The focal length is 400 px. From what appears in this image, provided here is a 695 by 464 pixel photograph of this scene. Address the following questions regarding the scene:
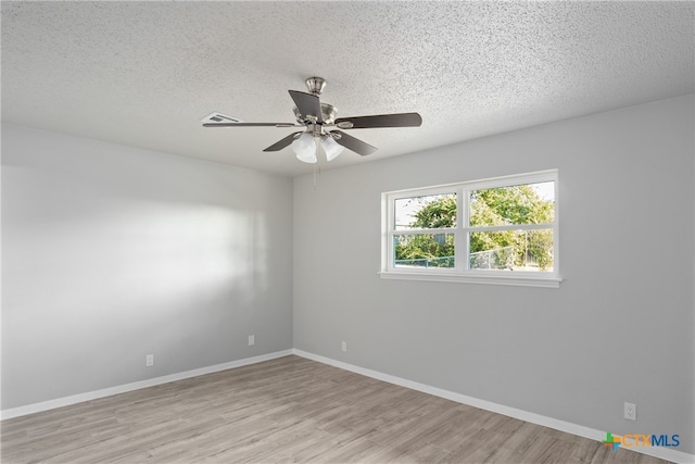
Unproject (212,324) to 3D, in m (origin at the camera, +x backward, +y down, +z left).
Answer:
(-4.76, 1.10, 1.61)

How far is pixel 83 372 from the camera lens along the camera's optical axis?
148 inches

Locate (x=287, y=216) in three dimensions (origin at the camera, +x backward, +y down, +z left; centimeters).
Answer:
(-565, -22, 85)

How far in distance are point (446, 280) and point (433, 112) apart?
1693 millimetres

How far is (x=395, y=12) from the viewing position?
1.83m

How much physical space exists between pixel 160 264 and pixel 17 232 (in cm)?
126

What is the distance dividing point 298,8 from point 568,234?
105 inches

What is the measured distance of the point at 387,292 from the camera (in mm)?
4512

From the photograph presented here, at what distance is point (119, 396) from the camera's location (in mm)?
3893

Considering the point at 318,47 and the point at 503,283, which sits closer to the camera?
the point at 318,47

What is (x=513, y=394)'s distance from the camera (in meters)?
3.47

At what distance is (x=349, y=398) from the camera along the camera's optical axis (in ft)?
12.7

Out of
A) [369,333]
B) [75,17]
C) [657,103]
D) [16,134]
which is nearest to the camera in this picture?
[75,17]

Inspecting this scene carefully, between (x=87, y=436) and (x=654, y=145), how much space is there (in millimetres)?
4689

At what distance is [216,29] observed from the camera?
198cm

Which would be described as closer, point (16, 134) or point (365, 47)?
point (365, 47)

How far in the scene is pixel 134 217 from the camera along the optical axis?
13.7ft

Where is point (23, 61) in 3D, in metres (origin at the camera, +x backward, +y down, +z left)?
(-2.30, -0.98, 1.87)

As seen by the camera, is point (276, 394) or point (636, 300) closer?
point (636, 300)

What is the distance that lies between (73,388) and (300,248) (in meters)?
2.94

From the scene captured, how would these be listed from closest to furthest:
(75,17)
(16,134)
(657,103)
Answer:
(75,17)
(657,103)
(16,134)

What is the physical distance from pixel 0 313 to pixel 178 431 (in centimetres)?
183

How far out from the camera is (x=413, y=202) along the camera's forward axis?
4.47m
